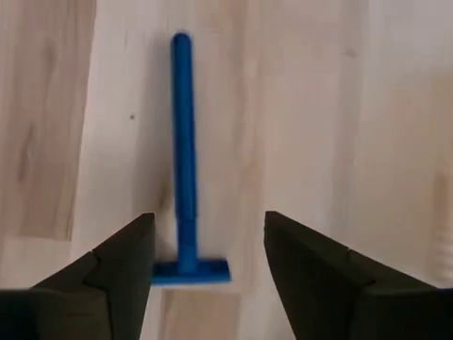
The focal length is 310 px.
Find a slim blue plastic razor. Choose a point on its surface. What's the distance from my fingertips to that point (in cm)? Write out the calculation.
Where the fingertips would meet: at (214, 222), depth: about 10.9 cm
Slim blue plastic razor: at (182, 156), depth: about 13.4 cm
Forward = object depth - fingertip depth = 13.4 - 10.9 = 2.5 cm
Right of the fingertips: about -1.1 cm
Down from the fingertips: about -2.5 cm
Straight-line distance = sqrt(forward^2 + right^2 + down^2) = sqrt(2.5^2 + (-1.1)^2 + (-2.5)^2) = 3.7 cm
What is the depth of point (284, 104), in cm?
14.7
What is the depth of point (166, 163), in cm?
14.2
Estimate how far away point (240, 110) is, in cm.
14.5
